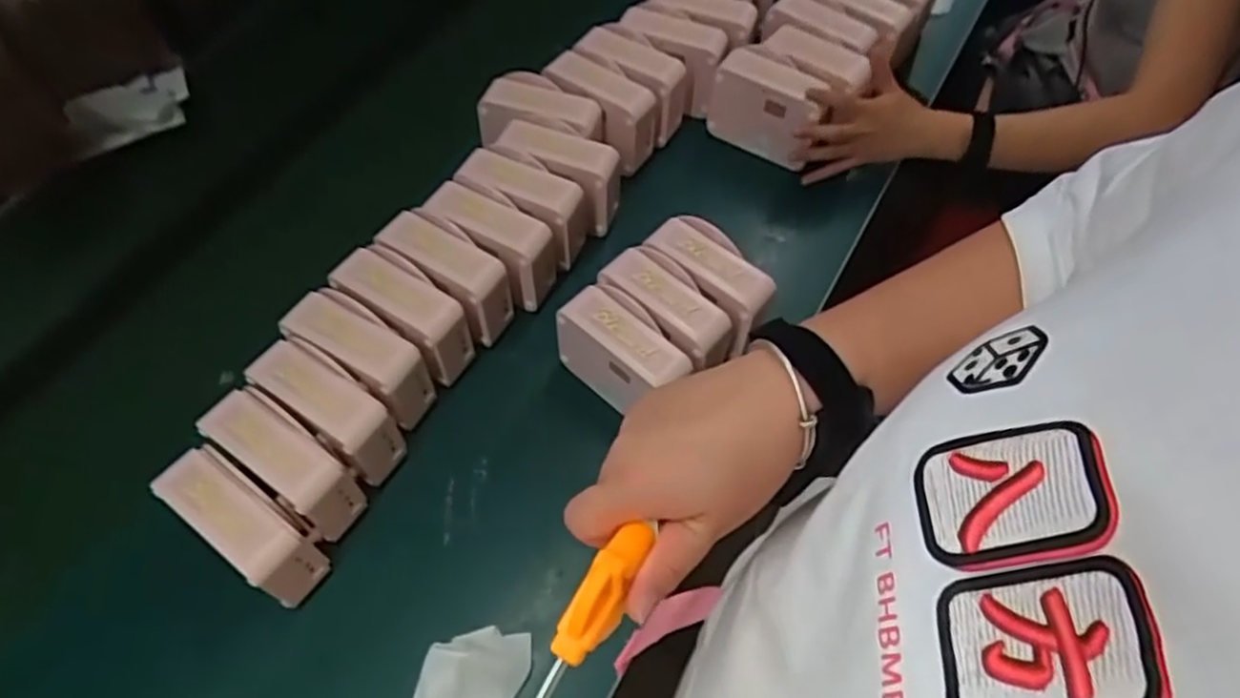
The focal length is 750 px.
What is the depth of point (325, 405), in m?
0.63
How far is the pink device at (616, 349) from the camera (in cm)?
68.6
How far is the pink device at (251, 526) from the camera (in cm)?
59.9
